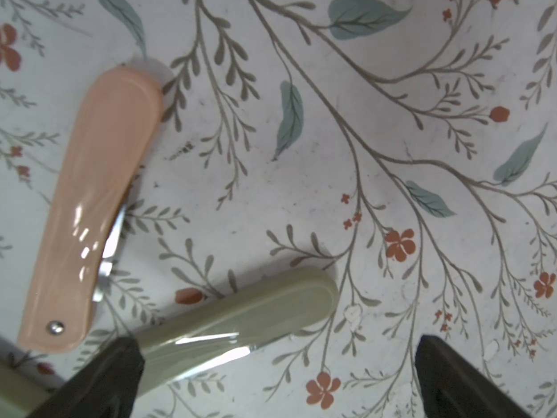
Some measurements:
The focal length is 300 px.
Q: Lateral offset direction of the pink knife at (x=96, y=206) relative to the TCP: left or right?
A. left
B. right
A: A
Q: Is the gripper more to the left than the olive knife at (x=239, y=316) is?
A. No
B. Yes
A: A
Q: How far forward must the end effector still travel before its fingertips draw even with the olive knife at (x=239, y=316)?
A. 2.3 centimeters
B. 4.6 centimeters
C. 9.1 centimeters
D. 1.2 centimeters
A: A
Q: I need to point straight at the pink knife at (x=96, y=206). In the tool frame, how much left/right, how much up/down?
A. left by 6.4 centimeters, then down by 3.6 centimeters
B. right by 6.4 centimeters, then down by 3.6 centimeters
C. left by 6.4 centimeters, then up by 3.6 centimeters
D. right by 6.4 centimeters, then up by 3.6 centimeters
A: C
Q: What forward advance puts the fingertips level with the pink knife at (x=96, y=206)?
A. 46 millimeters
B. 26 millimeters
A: B
